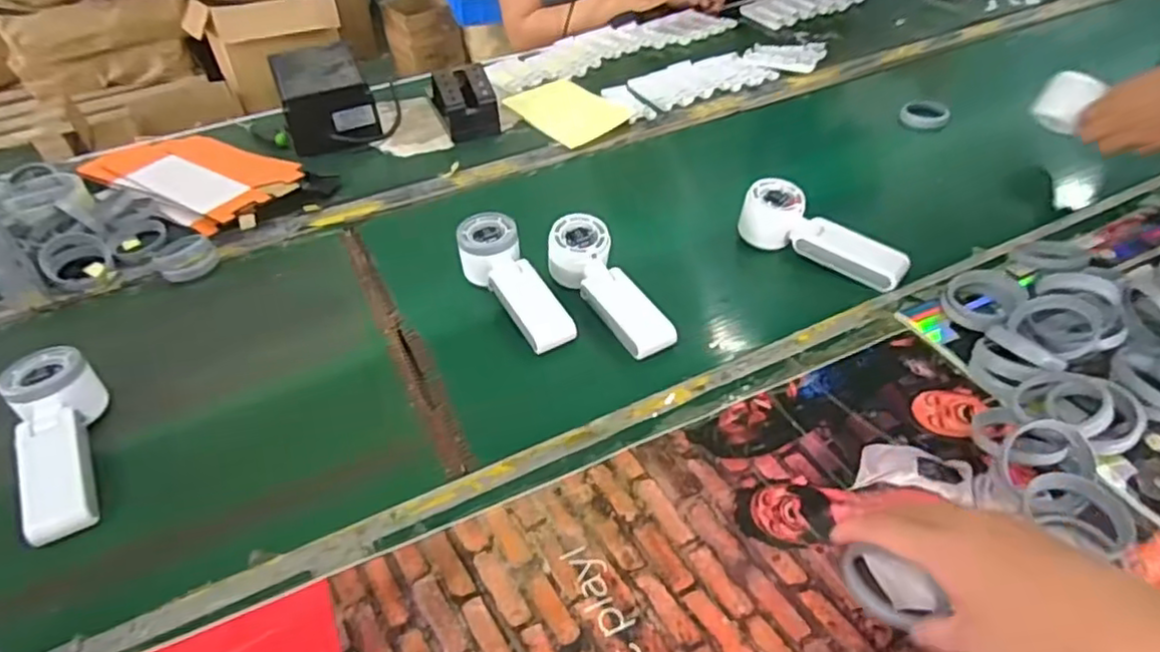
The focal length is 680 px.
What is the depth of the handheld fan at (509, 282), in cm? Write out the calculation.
Endpoints: (470, 216), (550, 351)
True size ≈ 15.0 cm
Size in pixels = sqrt((550 - 470)^2 + (351 - 216)^2) = 157 px
Distance from the camera = focal length * true size / size in pixels = 680 * 15.0 / 157 = 65.0 cm
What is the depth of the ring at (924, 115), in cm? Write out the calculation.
Endpoints: (898, 115), (951, 115)
True size ≈ 6.9 cm
Size in pixels = 951 - 898 = 53 px
Distance from the camera = focal length * true size / size in pixels = 680 * 6.9 / 53 = 88.5 cm
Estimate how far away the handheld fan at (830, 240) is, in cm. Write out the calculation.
Endpoints: (743, 203), (911, 264)
True size ≈ 17.4 cm
Size in pixels = sqrt((911 - 743)^2 + (264 - 203)^2) = 179 px
Distance from the camera = focal length * true size / size in pixels = 680 * 17.4 / 179 = 66.1 cm
